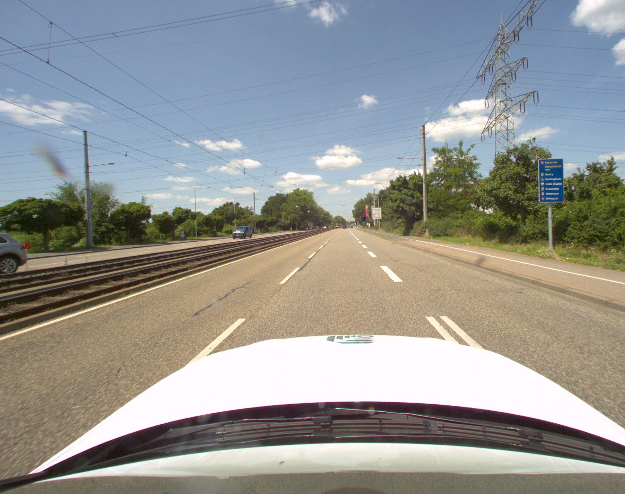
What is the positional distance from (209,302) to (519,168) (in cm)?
1575

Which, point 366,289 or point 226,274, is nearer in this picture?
point 366,289

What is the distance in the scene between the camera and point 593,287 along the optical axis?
18.1 feet

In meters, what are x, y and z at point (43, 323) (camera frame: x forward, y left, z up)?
(5.52, 4.41, -1.22)

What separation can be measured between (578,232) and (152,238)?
167ft

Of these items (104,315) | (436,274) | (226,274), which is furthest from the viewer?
(226,274)

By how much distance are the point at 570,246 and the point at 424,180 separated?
1840cm

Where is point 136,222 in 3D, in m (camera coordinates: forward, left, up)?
(37.72, 20.83, 3.03)

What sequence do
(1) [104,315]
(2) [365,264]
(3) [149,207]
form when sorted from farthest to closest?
(3) [149,207], (2) [365,264], (1) [104,315]

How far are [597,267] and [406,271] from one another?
5.66m

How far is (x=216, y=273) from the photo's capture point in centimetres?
1047

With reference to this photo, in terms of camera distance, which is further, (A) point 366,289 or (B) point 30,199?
(B) point 30,199

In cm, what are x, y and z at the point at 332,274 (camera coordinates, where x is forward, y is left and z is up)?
(914, -68, -84)

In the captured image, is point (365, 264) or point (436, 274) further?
point (365, 264)

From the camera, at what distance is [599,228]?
1024 cm

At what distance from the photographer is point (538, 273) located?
7.38 meters

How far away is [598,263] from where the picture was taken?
8.09m

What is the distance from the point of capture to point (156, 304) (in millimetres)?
6403

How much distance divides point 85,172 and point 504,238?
37.3 metres

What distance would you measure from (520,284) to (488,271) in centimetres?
205

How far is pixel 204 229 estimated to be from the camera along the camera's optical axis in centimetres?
5643

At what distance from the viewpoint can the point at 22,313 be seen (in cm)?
634

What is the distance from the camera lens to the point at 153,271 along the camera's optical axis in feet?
40.7
